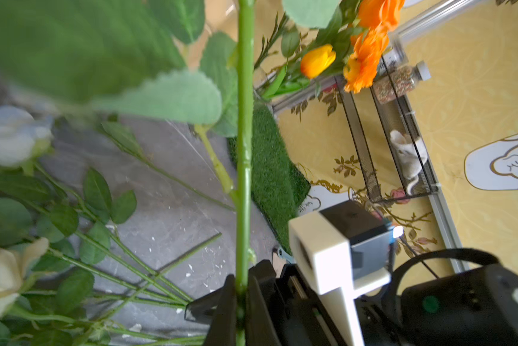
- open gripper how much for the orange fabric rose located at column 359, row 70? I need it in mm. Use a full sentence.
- Side to side, the width of the orange fabric rose located at column 359, row 70 is about 37 mm.
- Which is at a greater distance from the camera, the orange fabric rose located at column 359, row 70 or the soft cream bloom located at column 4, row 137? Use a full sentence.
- Of the orange fabric rose located at column 359, row 70 and the soft cream bloom located at column 4, row 137, the camera is farther from the orange fabric rose.
